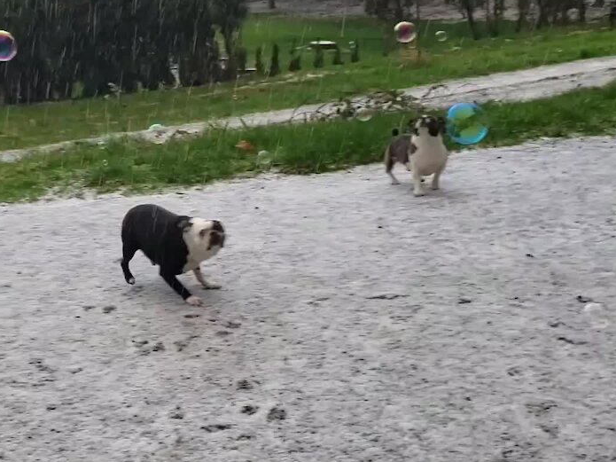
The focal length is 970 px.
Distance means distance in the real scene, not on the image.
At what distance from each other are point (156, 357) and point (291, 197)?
342cm

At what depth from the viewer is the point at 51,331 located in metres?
5.08

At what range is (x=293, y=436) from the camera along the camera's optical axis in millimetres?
4109

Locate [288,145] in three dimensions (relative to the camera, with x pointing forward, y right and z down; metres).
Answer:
(10.22, -0.21, -0.89)

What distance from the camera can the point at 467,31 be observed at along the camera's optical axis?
42.0 m

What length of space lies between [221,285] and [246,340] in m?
0.86

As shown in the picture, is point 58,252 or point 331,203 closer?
point 58,252

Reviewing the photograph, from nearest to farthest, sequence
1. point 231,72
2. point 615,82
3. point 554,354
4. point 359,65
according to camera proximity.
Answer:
point 554,354, point 615,82, point 359,65, point 231,72

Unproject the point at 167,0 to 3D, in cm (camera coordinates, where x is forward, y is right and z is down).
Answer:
(3559, -522, -856)

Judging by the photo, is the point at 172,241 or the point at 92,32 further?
the point at 92,32

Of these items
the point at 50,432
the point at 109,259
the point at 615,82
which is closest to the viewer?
the point at 50,432

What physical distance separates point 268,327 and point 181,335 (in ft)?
1.52

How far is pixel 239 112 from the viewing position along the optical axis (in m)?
19.7

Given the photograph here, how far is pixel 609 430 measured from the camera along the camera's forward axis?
4198mm

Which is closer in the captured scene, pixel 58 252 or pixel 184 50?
pixel 58 252

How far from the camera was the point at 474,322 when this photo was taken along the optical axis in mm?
5208

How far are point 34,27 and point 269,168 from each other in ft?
95.1

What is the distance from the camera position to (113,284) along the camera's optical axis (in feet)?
19.0

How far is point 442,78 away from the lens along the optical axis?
1955 centimetres

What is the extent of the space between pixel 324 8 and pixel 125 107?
29.7 metres

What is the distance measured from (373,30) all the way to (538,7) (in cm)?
859

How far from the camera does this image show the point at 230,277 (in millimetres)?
5922

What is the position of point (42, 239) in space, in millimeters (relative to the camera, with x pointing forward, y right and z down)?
(6788, -1891, 65)
